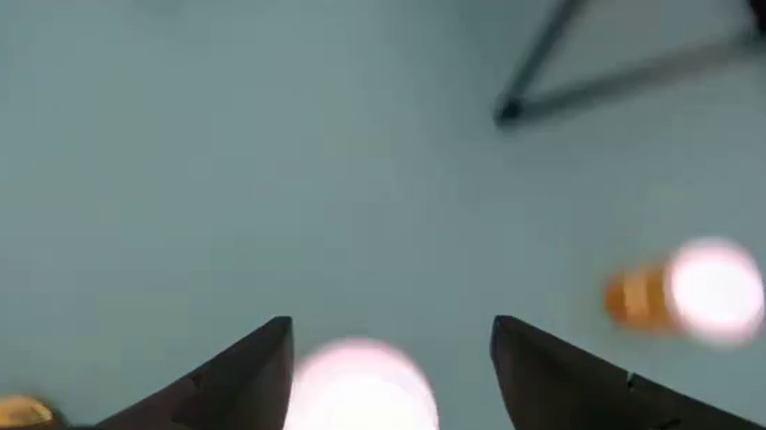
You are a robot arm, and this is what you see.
forward gap from fingertips along the gripper's pointing direction to the orange-topped vial at pixel (686, 292) (m):
0.107
side shift to align with the orange-topped vial at pixel (686, 292) (m; positive means right):
+0.157
